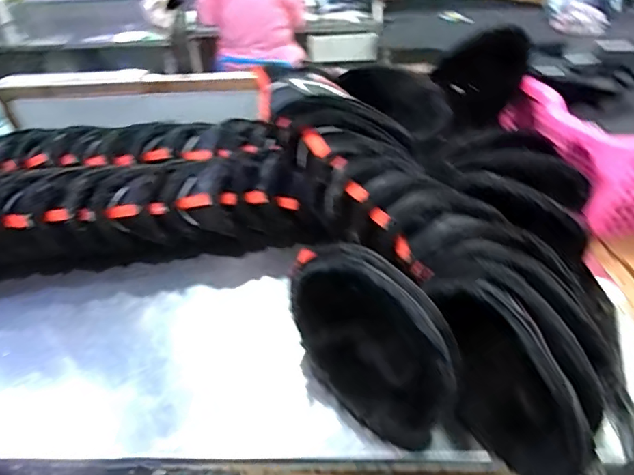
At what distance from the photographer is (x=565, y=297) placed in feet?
1.606

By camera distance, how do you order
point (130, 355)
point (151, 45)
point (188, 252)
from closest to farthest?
point (130, 355)
point (188, 252)
point (151, 45)

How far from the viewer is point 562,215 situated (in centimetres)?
57.4

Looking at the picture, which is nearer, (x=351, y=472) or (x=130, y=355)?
(x=351, y=472)

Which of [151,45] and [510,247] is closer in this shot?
[510,247]

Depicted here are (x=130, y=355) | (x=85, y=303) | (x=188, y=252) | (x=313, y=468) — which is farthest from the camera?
(x=188, y=252)

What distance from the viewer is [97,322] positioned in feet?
2.134

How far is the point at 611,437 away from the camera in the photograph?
0.484 metres

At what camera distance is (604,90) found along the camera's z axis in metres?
0.731

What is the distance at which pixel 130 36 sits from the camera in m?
2.402

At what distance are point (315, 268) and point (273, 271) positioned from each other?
21.0cm

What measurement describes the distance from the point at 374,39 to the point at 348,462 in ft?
7.505

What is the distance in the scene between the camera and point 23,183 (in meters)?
0.729

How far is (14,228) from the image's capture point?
70.7 centimetres

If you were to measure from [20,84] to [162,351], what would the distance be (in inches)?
29.57

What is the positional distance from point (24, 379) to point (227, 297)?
262 millimetres

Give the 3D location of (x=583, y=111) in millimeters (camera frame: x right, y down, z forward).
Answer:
(404, -192, 751)

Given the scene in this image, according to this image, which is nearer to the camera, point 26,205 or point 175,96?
point 26,205

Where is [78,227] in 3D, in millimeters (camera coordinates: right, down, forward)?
(-346, -14, 718)

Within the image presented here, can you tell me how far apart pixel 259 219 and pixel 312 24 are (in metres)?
2.007

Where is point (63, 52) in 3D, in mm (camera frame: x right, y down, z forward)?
(-1194, -875, 2328)

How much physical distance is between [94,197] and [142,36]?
1966 mm

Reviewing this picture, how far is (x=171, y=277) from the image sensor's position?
723mm
